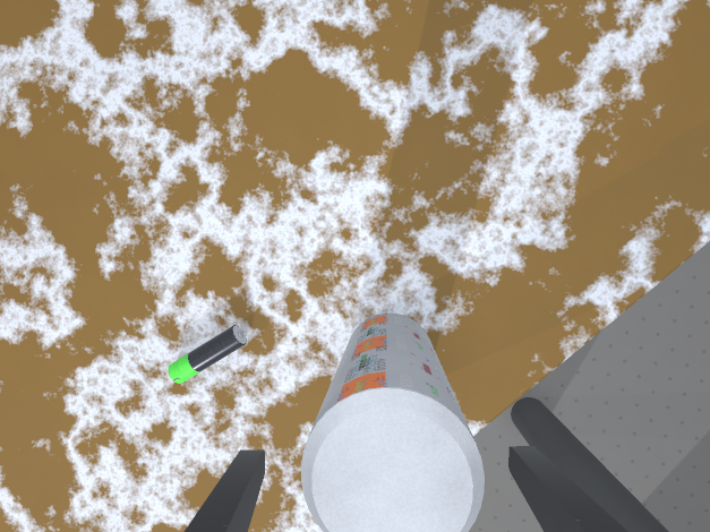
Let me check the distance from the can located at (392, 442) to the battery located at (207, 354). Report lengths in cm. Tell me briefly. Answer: They're about 16.4 cm apart.
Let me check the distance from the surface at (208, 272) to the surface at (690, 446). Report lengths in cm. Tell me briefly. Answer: They're about 124.3 cm apart.
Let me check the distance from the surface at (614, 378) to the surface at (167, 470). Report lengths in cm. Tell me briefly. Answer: They're about 105.6 cm apart.
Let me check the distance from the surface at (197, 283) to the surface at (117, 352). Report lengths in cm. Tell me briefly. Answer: They're about 7.4 cm apart.
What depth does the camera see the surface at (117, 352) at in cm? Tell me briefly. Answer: Roughly 25.7 cm from the viewpoint.
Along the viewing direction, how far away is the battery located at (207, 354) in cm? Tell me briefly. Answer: 23.6 cm, roughly.
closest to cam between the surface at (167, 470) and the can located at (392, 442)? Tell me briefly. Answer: The can located at (392, 442), by the look of it.
